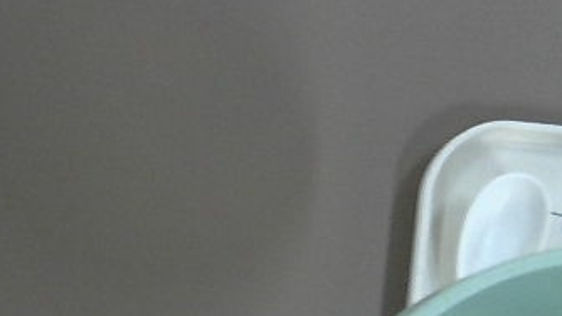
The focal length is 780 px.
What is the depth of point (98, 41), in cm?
31.1
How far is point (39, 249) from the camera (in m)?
0.309
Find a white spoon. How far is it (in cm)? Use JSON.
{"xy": [505, 224], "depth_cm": 32.0}
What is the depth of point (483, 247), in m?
0.322
